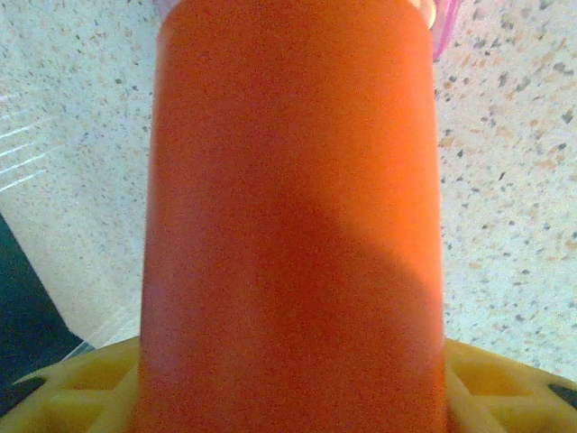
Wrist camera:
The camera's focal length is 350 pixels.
Euclidean distance the point at [199, 193] to the orange translucent plastic pill bottle at pixel [293, 225] (centimetres) = 1.5
distance from camera to the orange translucent plastic pill bottle at pixel [293, 225] (centimetres) = 5.0
dist the point at [376, 320] to the point at [530, 308] (centimetres) = 12.2
the point at [199, 193] distance from lens (centimetres) = 5.3
distance from camera to the point at [48, 318] (centimetres) = 50.7
the point at [442, 150] camera distance (centimetres) = 12.2
